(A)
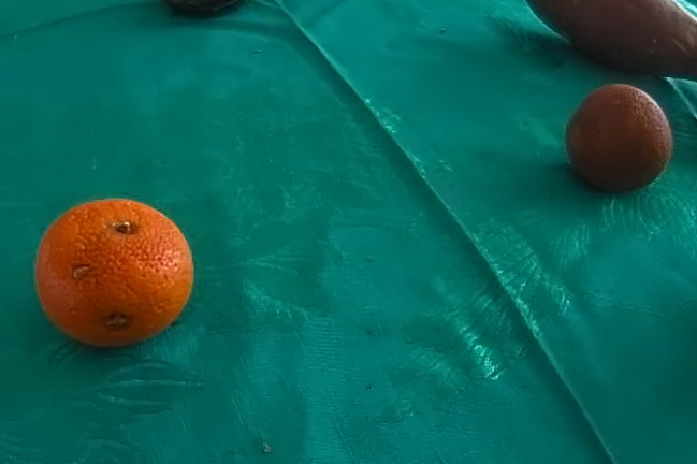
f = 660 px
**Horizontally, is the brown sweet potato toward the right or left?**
Right.

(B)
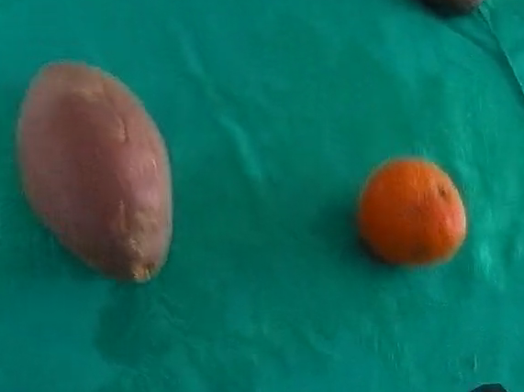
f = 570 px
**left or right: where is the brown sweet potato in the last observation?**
Left.

